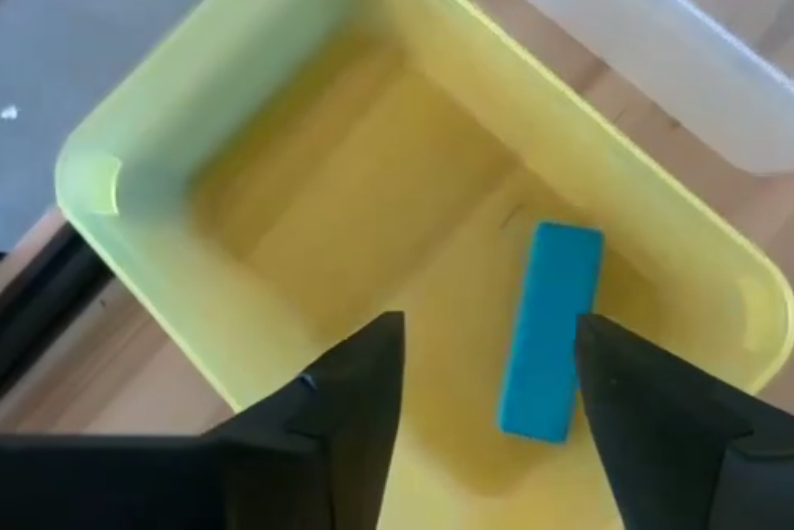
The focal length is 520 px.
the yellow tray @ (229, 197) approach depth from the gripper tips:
10.9 cm.
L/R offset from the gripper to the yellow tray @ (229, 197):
Left: 10.3 cm.
